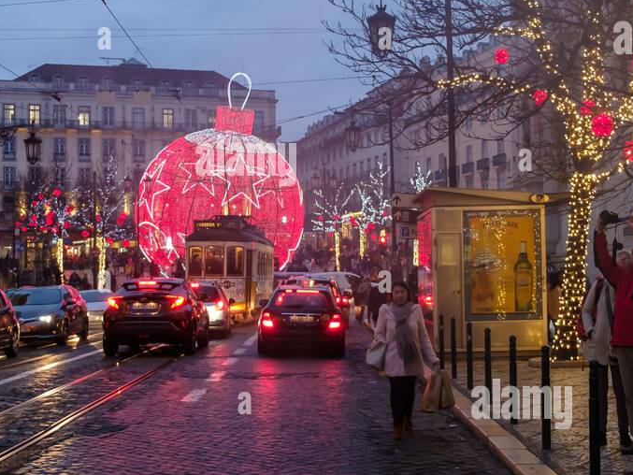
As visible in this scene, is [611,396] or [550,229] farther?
[550,229]

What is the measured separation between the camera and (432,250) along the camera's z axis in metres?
20.3

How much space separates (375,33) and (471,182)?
145ft

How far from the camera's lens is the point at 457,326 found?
820 inches

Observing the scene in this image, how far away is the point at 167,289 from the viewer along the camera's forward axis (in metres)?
22.9

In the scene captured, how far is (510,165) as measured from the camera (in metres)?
53.8

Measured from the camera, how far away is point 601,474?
901 centimetres

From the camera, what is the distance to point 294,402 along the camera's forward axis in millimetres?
14499

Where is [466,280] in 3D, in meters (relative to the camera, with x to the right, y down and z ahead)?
(2.61, 0.76, 20.17)

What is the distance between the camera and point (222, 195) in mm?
38943

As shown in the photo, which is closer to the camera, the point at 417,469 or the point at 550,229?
the point at 417,469

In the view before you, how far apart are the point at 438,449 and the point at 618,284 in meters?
2.41

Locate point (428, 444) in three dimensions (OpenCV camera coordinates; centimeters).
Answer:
(108, 200, 1120)

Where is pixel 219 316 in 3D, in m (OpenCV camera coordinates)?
(-2.50, 2.02, 29.19)

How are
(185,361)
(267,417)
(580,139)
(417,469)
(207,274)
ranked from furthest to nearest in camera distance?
(207,274)
(185,361)
(580,139)
(267,417)
(417,469)

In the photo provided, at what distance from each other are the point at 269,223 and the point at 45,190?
34.8 metres

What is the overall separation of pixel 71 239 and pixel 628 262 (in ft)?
209

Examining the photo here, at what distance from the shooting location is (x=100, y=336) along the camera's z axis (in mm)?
32057

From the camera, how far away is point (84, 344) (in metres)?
27.7

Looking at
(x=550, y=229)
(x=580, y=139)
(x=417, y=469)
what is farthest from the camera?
(x=550, y=229)

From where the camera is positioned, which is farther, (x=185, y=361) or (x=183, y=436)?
(x=185, y=361)

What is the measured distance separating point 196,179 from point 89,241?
133 ft

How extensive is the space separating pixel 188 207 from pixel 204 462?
29793 mm
